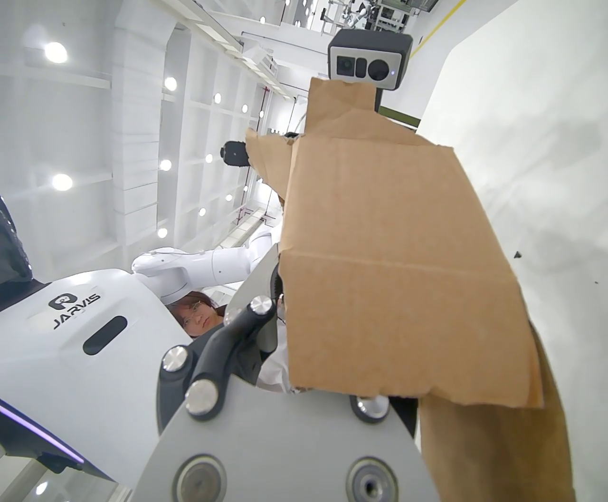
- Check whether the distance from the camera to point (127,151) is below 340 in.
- yes
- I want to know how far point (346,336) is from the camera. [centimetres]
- around 5.9 cm
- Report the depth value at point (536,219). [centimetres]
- around 19.7 cm
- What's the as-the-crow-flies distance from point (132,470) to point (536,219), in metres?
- around 0.564 m
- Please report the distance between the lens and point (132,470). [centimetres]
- around 27.1 cm
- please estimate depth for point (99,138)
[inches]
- around 143.1 in
